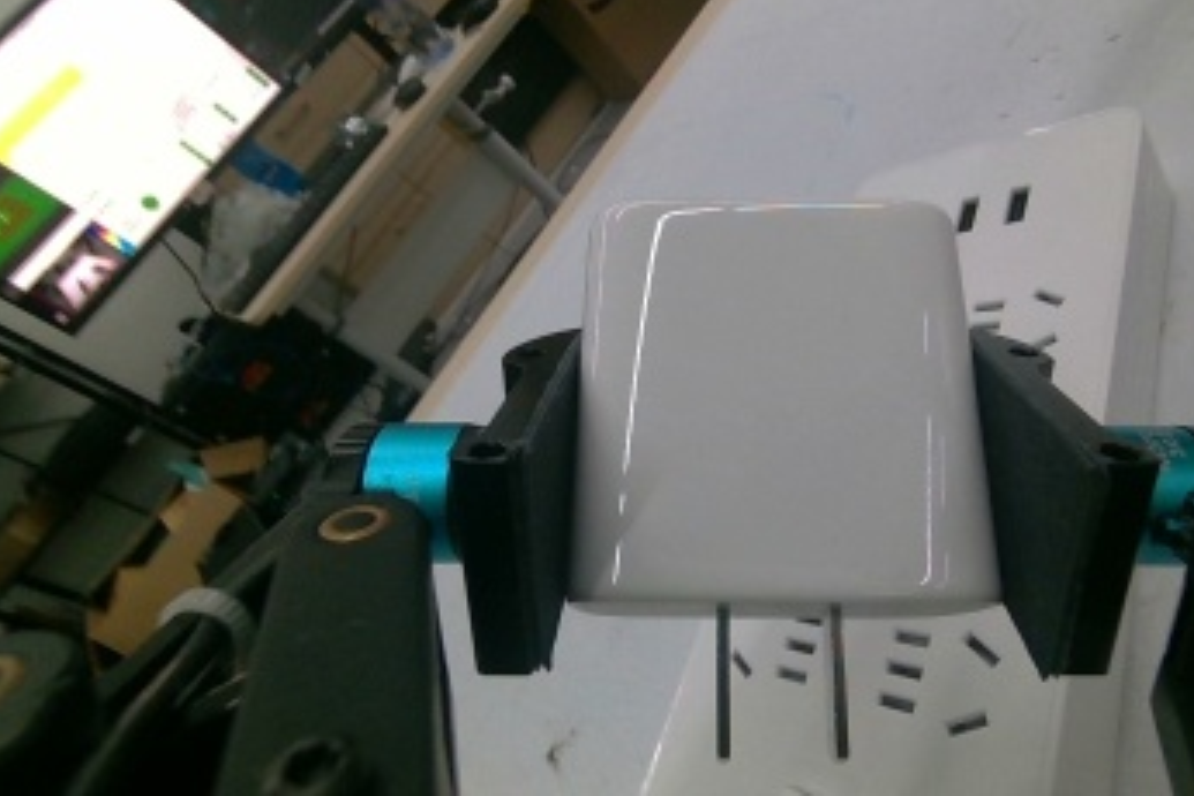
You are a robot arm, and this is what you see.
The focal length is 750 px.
The camera is separated from the charger by 7.8cm.
The width across the charger works out to 4.1cm.
